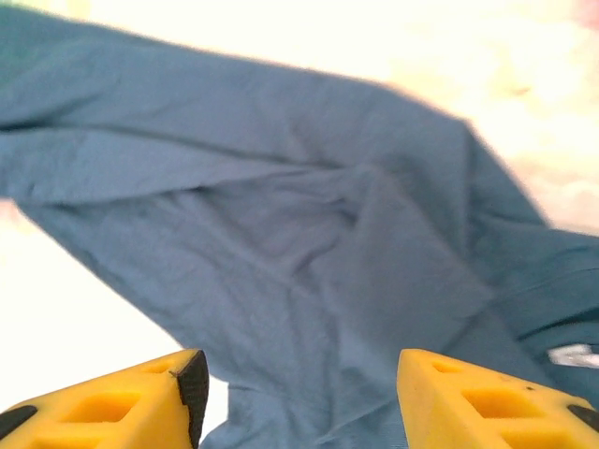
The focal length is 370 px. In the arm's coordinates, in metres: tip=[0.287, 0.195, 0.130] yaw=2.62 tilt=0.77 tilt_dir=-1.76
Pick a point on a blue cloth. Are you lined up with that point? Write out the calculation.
Blue cloth: at (309, 243)
Spot straight below the gripper: (365, 346)
Gap right in the image ≈ -0.031 m
Gap up in the image ≈ 0.060 m
Image right, in the arm's axes = (cos(yaw), sin(yaw)) = (cos(2.62), sin(2.62)) = (-0.867, 0.498)
Image up, in the arm's axes = (-sin(yaw), cos(yaw)) = (-0.498, -0.867)
Move = gap right × image right + gap up × image up = -0.031 × (-0.867, 0.498) + 0.060 × (-0.498, -0.867) = (-0.003, -0.067) m
Target = tip + move = (0.287, 0.195) + (-0.003, -0.067) = (0.284, 0.128) m
Length of the move = √((-0.003)² + (-0.067)²) = 0.067 m
Lined up (within 0.02 m)? 0.067 ≥ 0.02, so no
